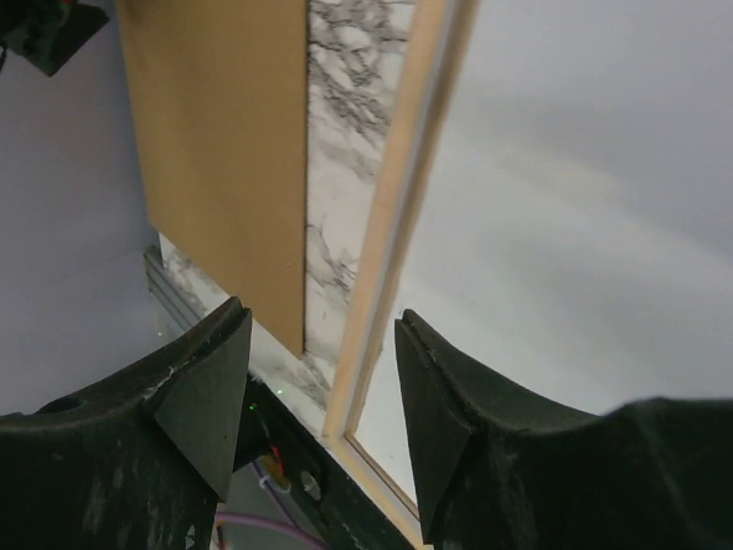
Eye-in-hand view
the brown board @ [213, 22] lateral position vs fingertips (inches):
3.3 to the left
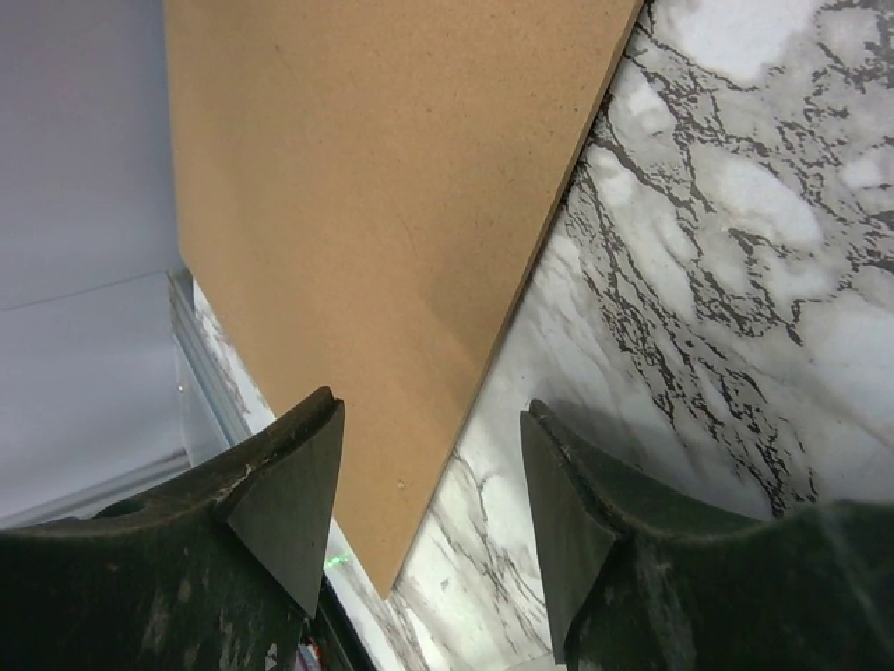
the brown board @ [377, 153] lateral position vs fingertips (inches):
0.7 to the left
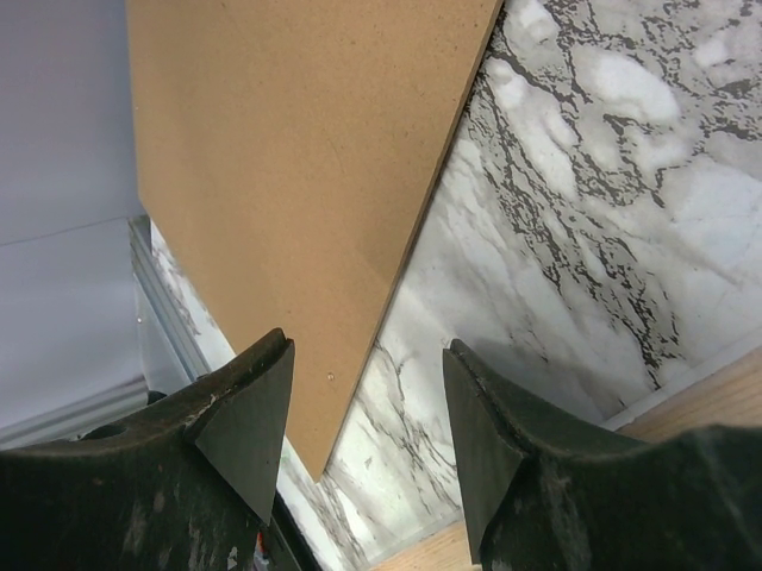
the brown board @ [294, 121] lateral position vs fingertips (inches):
1.3 to the left
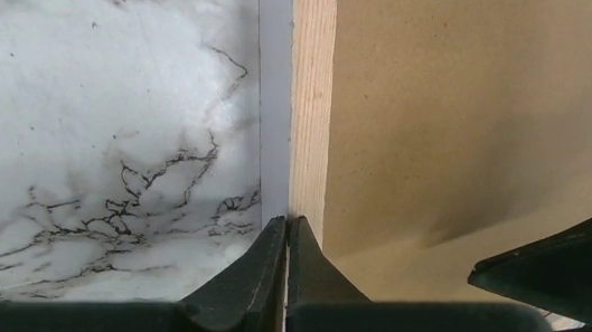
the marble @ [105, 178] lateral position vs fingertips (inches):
2.1 to the left
